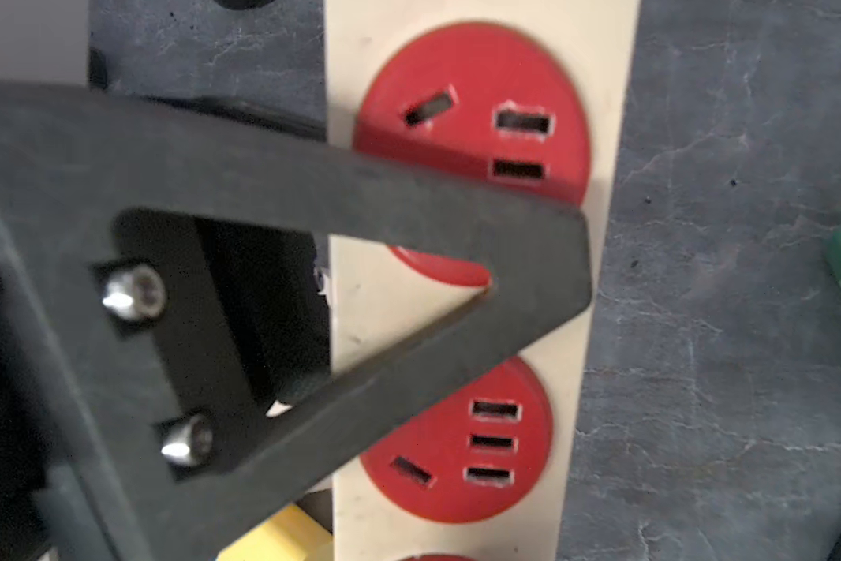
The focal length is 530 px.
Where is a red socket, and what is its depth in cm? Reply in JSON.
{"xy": [471, 107], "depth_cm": 7.8}
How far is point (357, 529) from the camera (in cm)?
9.8
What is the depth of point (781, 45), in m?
0.196
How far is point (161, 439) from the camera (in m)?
0.069
